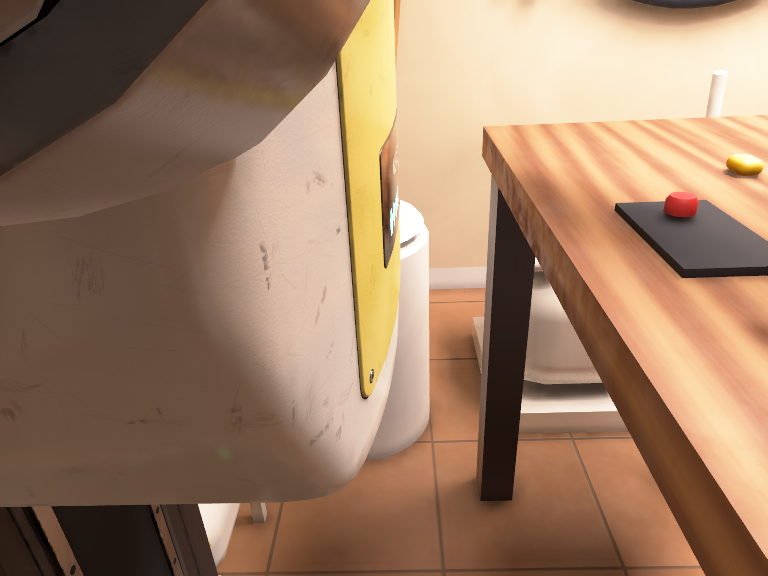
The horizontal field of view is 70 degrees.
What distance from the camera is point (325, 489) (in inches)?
6.59

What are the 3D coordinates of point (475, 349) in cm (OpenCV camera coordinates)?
(28.7, 19.3, 173.4)

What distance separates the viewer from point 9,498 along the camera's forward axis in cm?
16.4

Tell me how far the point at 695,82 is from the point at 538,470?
4.293ft

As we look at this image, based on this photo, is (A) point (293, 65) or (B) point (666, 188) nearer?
(A) point (293, 65)

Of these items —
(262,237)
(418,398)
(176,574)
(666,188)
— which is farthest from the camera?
(418,398)

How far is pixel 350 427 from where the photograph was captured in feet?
0.542

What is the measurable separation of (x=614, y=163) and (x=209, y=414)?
699mm

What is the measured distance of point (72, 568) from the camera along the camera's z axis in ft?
1.024

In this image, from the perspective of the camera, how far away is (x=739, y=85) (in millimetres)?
1732

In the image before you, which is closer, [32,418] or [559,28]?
[32,418]

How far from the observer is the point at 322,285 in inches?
5.26

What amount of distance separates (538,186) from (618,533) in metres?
0.857

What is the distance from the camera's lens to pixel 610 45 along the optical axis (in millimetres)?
1683

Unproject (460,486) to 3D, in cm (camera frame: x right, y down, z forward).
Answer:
(17.5, 45.5, 126.5)

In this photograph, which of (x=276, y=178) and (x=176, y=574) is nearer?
(x=276, y=178)

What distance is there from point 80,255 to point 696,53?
2016 millimetres

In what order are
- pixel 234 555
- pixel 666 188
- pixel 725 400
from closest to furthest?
pixel 725 400
pixel 666 188
pixel 234 555

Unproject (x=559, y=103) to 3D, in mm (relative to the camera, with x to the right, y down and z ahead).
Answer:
(561, -590, 1766)

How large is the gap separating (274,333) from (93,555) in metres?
0.312

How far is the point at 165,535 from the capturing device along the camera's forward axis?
0.433 meters

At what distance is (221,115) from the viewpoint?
69 millimetres

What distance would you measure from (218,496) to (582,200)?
52.6 centimetres
